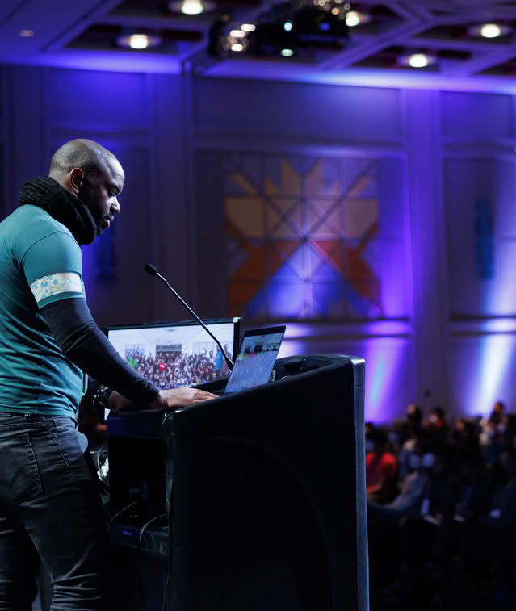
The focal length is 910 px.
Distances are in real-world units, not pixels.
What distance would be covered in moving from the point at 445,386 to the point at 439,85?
3.78m

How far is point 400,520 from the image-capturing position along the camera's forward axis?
550cm

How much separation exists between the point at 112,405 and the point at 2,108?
832 centimetres

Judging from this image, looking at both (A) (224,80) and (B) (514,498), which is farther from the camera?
(A) (224,80)

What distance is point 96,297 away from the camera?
32.6ft

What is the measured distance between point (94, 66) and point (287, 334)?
12.2 feet

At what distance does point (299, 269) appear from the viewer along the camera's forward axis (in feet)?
35.5

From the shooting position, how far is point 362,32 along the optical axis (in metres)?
9.32

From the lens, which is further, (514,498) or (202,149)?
(202,149)

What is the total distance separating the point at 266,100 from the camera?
1089cm

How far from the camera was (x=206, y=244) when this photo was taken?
10461 mm

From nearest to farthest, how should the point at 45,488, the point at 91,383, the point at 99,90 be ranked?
the point at 45,488, the point at 91,383, the point at 99,90

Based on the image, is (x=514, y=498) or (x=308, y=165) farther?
(x=308, y=165)

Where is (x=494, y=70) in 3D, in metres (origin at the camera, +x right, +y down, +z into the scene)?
(2.94, -2.92, 11.27)

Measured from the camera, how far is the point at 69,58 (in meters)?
9.64

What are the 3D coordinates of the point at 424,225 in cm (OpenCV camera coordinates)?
(209, -101, 1141)

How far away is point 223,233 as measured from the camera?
1055 cm

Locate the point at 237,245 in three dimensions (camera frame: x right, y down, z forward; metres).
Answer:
(-0.24, -0.70, 10.62)

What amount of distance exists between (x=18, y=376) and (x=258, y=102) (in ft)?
30.7

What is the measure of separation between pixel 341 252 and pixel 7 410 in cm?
932

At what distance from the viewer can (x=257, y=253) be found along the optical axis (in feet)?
35.0

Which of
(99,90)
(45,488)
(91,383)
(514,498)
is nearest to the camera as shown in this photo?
(45,488)

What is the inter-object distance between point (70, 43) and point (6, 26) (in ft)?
3.27
